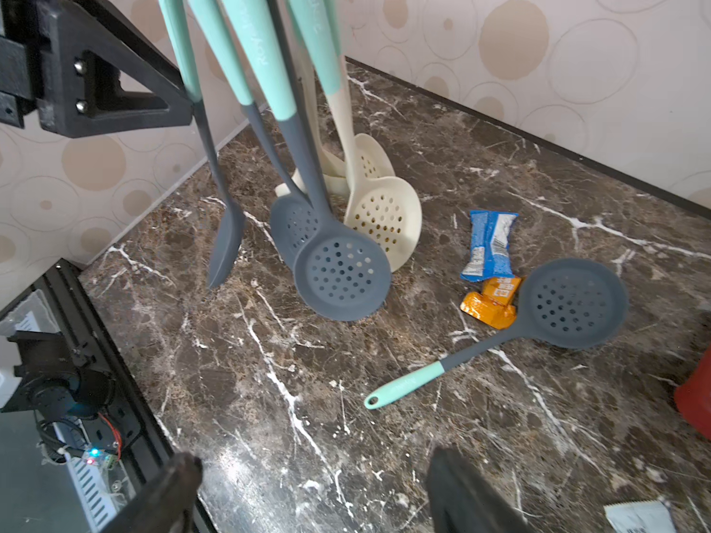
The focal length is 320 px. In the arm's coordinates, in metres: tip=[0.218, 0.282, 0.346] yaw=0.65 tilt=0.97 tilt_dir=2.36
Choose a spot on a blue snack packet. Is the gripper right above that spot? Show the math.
Blue snack packet: at (488, 245)
Where the gripper would land: (373, 467)
Gap right in the image ≈ 0.176 m
Gap up in the image ≈ 0.252 m
Image right, in the arm's axes = (cos(yaw), sin(yaw)) = (cos(0.65), sin(0.65)) = (0.796, 0.605)
Image up, in the arm's axes = (-sin(yaw), cos(yaw)) = (-0.605, 0.796)
Move = gap right · image right + gap up · image up = 0.176 · (0.796, 0.605) + 0.252 · (-0.605, 0.796) = (-0.012, 0.307) m
Goal = tip + move = (0.218, 0.282) + (-0.012, 0.307) = (0.206, 0.589) m
Length of the move = √((-0.012)² + 0.307²) = 0.307 m
Lined up (within 0.02 m)? 0.307 ≥ 0.02, so no
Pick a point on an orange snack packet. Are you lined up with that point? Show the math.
Orange snack packet: at (489, 302)
Where the gripper would land: (373, 467)
Gap right in the image ≈ 0.166 m
Gap up in the image ≈ 0.180 m
Image right, in the arm's axes = (cos(yaw), sin(yaw)) = (cos(0.65), sin(0.65)) = (0.796, 0.605)
Image up, in the arm's axes = (-sin(yaw), cos(yaw)) = (-0.605, 0.796)
Move = gap right · image right + gap up · image up = 0.166 · (0.796, 0.605) + 0.180 · (-0.605, 0.796) = (0.023, 0.244) m
Goal = tip + move = (0.218, 0.282) + (0.023, 0.244) = (0.241, 0.526) m
Length of the move = √(0.023² + 0.244²) = 0.245 m
Lined up (within 0.02 m)? 0.245 ≥ 0.02, so no
